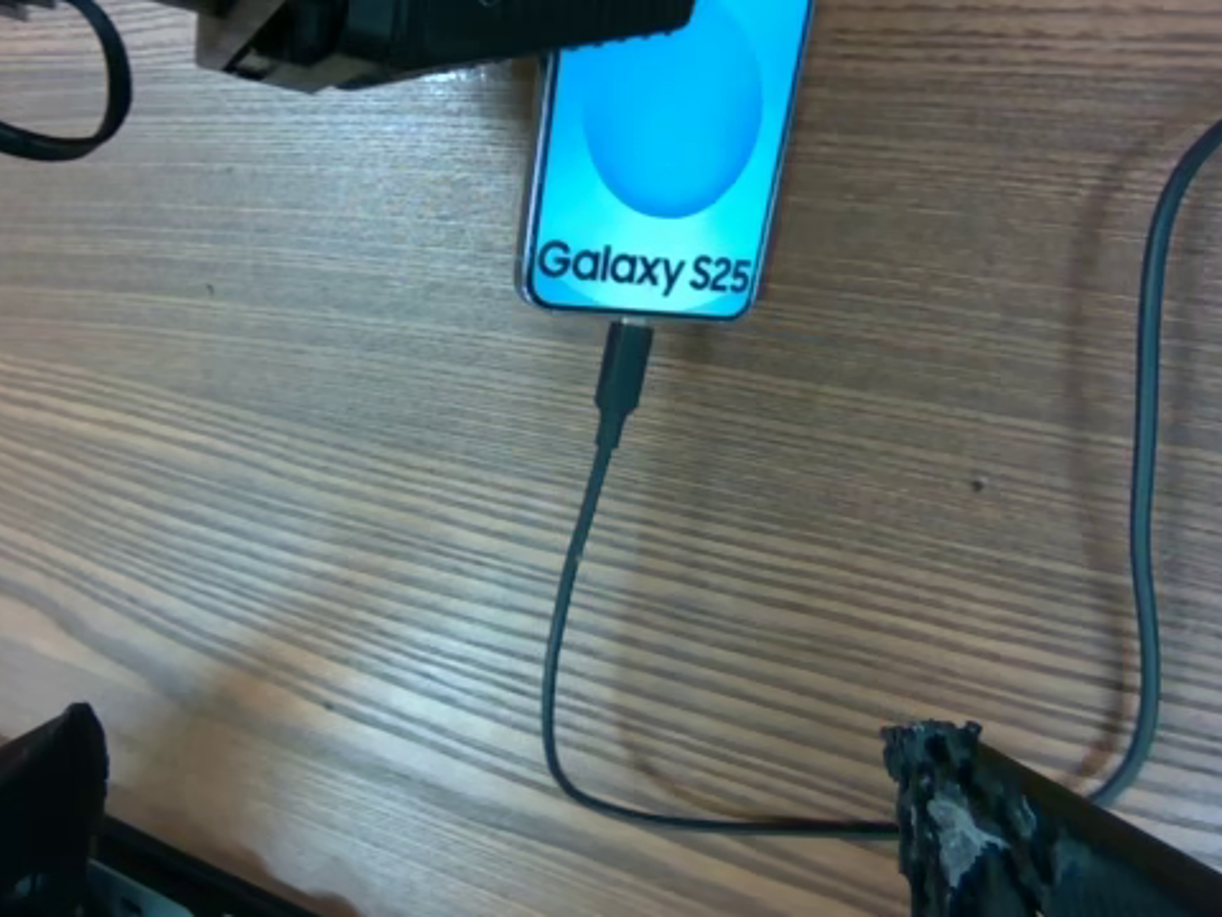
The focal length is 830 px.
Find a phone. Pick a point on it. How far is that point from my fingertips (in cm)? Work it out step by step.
Where the fingertips would meet: pixel (502, 759), depth ≈ 9.5 cm
Phone: pixel (655, 179), depth ≈ 20.0 cm
Forward = object depth - fingertip depth = 20.0 - 9.5 = 10.5 cm
Right of the fingertips ≈ 3.7 cm
Down from the fingertips ≈ -10.2 cm
Straight-line distance = √(forward² + right² + down²) = √(10.5² + 3.7² + (-10.2)²) = 15.1 cm
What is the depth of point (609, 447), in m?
0.257
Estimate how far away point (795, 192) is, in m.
0.220
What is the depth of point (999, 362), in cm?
21.1
